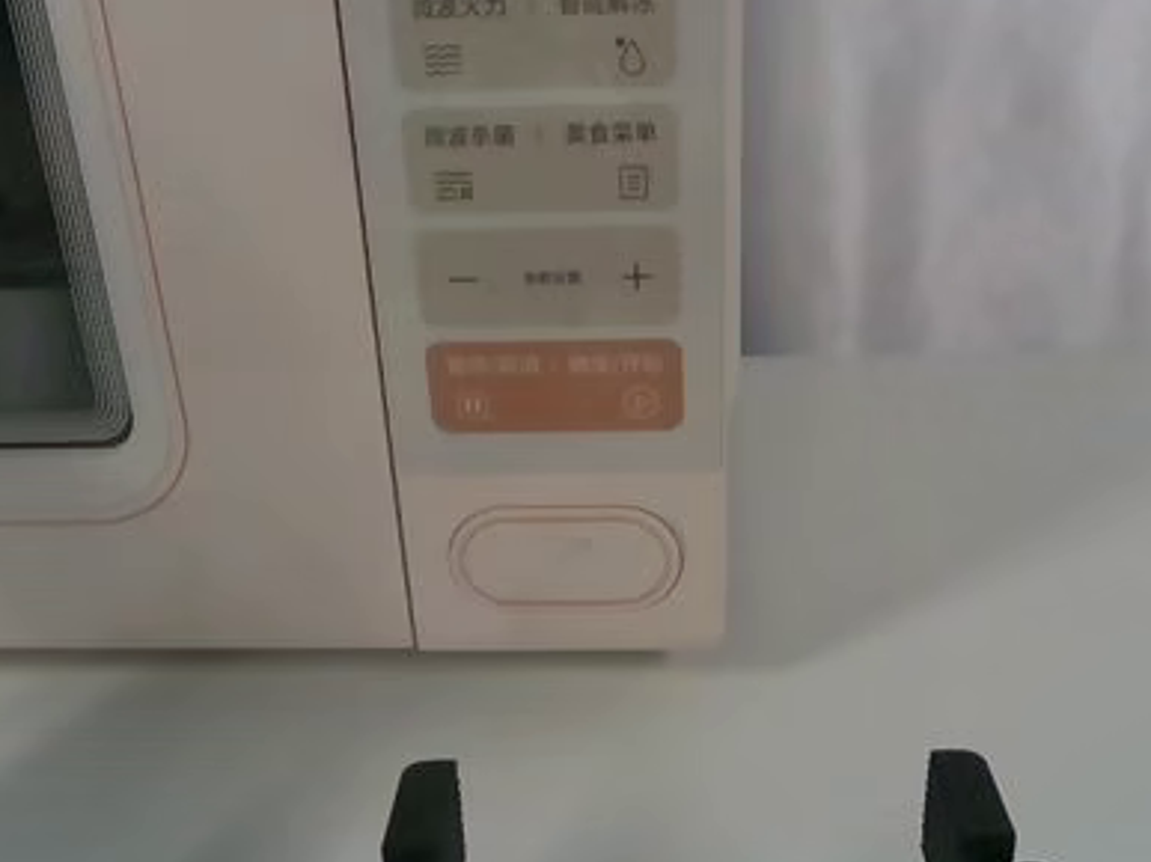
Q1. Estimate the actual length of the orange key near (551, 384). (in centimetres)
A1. 5.9 cm

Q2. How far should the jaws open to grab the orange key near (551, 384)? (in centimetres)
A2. 2.2 cm

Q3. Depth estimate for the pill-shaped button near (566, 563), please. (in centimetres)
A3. 29.4 cm

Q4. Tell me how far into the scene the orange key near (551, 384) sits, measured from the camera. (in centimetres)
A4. 27.4 cm

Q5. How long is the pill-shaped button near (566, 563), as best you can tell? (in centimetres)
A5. 5.8 cm

